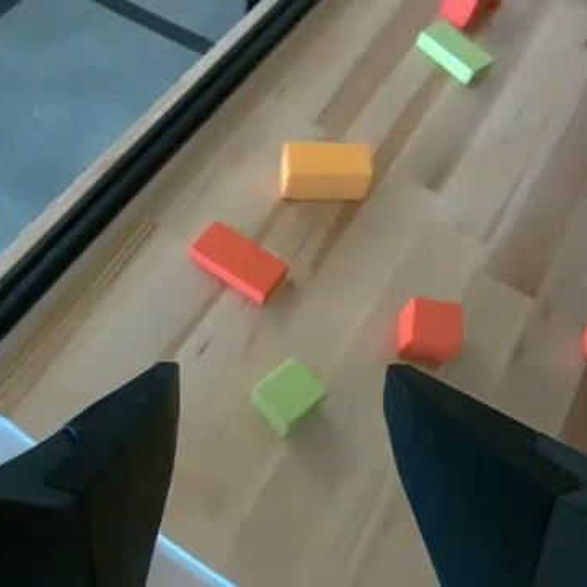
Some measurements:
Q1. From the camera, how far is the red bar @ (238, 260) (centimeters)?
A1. 34.9

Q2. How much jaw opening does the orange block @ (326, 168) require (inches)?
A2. 1.6

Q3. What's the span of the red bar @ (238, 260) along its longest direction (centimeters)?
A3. 6.6

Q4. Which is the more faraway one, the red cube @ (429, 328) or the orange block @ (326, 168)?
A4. orange block

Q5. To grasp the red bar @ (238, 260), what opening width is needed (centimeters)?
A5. 3.4

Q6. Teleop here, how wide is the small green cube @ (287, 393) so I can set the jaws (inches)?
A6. 1.5

